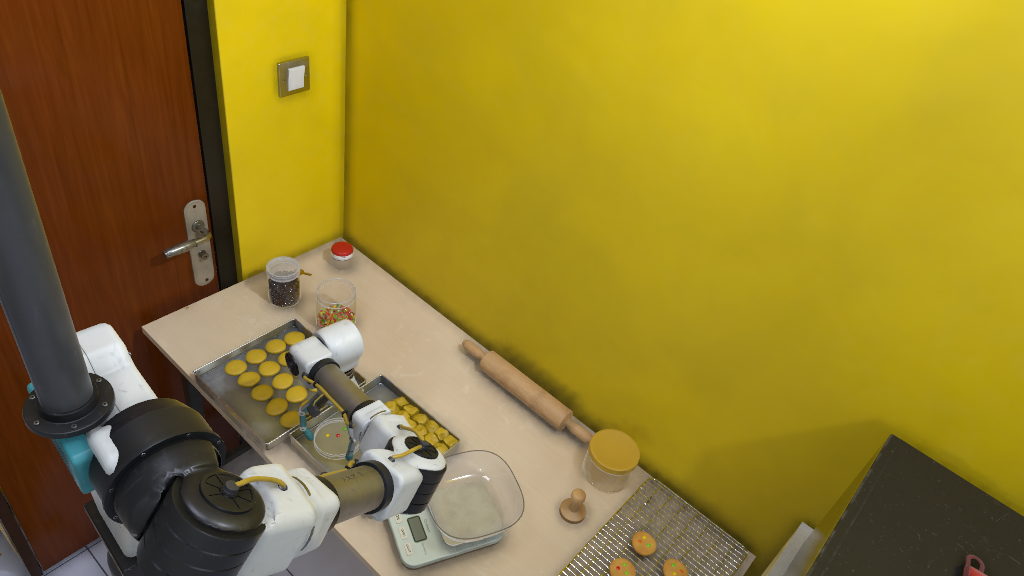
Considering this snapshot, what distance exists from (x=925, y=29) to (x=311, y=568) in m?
2.026

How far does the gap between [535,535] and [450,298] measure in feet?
2.243

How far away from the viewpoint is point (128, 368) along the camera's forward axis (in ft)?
2.884

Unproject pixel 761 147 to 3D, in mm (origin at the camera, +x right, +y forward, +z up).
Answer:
(409, 1187, 230)

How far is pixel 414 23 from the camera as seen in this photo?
1601 mm

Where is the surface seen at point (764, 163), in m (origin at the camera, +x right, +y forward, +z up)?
(0.417, 1.195, 0.205)

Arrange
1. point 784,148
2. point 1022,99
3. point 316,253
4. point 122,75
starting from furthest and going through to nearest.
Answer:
point 316,253 → point 122,75 → point 784,148 → point 1022,99

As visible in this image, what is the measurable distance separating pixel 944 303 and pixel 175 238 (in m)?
1.612

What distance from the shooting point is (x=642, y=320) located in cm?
151.7

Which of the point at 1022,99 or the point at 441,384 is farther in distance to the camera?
the point at 441,384

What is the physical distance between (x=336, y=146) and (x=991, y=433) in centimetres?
158.9

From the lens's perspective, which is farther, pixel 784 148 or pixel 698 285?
pixel 698 285

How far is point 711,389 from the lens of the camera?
147.0 centimetres

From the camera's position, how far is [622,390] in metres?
1.645

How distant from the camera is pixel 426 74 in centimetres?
164.3

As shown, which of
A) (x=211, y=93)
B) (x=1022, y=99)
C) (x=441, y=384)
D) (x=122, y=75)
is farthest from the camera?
(x=441, y=384)

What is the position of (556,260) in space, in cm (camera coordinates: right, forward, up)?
(9.9, 161.3, 6.1)

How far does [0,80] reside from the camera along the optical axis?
128.3 cm

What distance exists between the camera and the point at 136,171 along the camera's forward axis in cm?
157.7

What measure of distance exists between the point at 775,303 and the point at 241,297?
4.348ft

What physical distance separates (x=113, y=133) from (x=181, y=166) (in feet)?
0.593

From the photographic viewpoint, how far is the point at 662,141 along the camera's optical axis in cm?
130.7

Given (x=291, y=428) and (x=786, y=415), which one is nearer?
(x=786, y=415)
